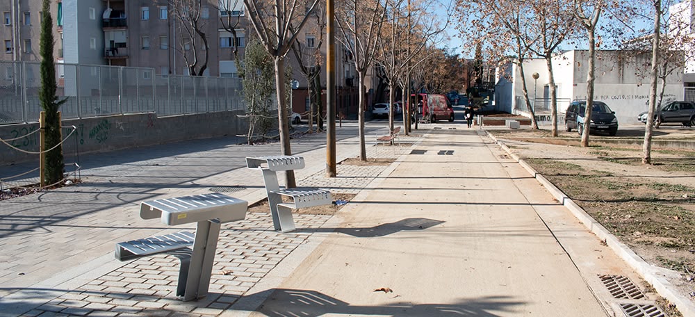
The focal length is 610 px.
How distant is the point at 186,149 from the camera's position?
68.1ft

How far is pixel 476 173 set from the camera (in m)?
14.7

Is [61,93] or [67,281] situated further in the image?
[61,93]

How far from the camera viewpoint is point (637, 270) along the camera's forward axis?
6.04 metres

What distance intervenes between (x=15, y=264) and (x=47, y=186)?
5492 mm

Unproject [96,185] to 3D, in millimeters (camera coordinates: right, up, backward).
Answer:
(-4892, -536, -11828)

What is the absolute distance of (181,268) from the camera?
203 inches

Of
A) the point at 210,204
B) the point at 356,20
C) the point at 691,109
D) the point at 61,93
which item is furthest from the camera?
the point at 691,109

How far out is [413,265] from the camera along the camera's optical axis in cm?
629

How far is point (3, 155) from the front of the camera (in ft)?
47.0

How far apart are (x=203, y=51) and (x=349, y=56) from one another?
47.1ft

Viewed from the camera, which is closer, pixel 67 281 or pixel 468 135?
pixel 67 281

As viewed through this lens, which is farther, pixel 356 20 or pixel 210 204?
pixel 356 20

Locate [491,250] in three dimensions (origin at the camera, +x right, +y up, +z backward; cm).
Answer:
(166, -106, -697)

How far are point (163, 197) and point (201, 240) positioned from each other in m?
5.76

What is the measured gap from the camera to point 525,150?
70.7 ft

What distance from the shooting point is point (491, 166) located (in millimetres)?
16547

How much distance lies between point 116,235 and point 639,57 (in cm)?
4480

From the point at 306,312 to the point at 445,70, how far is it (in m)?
72.6

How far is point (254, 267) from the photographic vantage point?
20.2 ft

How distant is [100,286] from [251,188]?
6.51 m

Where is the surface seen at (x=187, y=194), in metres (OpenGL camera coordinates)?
(-2.90, -0.65, -10.98)

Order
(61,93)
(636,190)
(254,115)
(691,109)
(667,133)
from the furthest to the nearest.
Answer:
(691,109) > (667,133) > (254,115) > (61,93) > (636,190)
